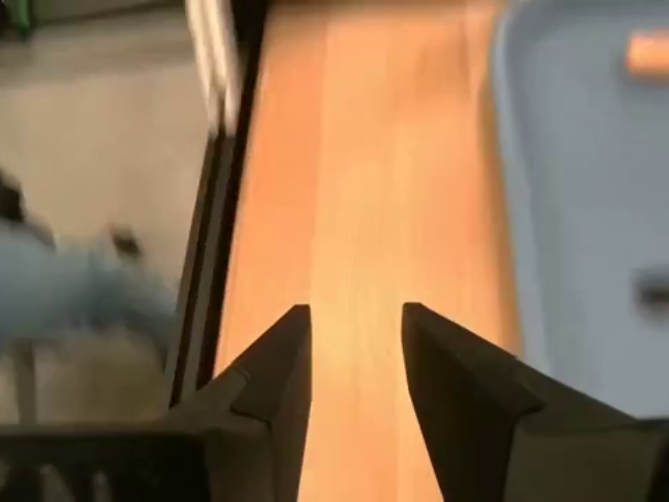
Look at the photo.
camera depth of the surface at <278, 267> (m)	0.250
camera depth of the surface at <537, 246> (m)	0.204
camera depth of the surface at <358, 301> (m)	0.234
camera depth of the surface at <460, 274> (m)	0.230
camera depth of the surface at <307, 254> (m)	0.250
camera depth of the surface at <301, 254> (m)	0.251
